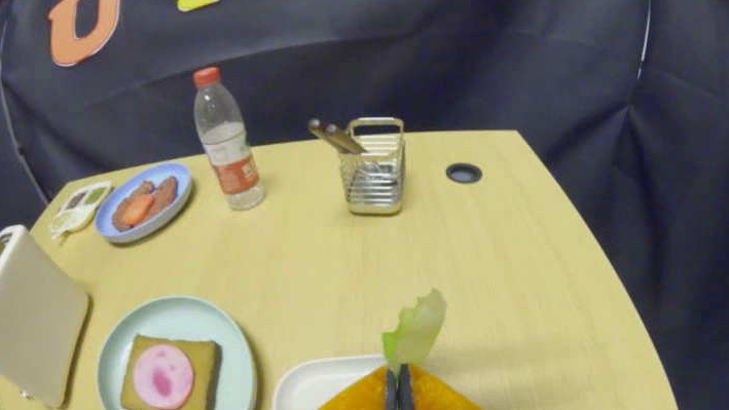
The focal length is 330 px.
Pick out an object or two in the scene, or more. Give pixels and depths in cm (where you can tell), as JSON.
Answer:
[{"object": "white toaster", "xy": [28, 315]}, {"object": "water bottle", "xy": [226, 142]}, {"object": "white tray", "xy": [311, 390], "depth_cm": 23.8}, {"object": "wire utensil holder", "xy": [374, 168]}, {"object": "pale green lettuce leaf", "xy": [414, 328]}, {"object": "wooden table", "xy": [521, 281], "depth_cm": 31.7}]

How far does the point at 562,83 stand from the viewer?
633mm

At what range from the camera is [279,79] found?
657 millimetres

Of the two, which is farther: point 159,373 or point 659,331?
point 659,331

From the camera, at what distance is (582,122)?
2.229ft

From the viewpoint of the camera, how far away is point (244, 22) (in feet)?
1.86

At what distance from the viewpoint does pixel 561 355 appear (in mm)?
234

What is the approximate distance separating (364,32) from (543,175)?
474mm

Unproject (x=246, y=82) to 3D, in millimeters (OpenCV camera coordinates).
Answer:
(-269, -312, 657)

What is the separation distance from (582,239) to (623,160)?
0.49m

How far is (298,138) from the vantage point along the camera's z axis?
75.1 centimetres

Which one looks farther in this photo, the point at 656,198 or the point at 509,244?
the point at 656,198

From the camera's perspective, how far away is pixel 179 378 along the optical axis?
9.10 inches

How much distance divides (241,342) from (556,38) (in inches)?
33.04

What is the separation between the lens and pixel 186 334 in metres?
0.29

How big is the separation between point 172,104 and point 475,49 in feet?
2.33

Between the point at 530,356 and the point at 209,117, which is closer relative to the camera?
the point at 530,356

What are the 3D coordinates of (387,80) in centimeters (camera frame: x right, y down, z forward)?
(4.1, -30.9, 66.9)
